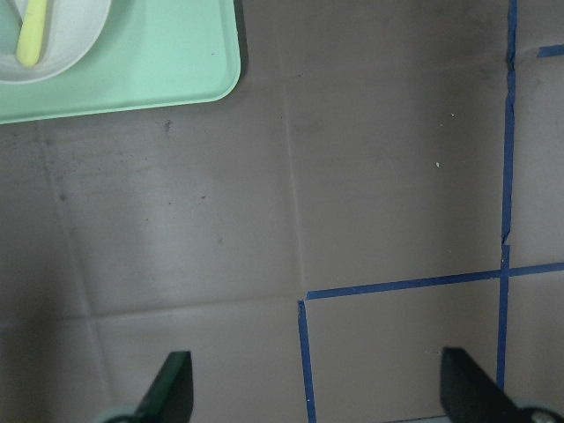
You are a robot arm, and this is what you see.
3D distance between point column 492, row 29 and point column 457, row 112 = 0.084 m.
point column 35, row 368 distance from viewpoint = 0.481 m.
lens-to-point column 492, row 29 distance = 0.401 m.
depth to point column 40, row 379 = 0.485 m.
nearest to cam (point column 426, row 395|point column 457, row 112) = Point column 457, row 112.
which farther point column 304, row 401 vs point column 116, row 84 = Point column 304, row 401.
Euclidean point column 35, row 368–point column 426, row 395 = 0.477 m.
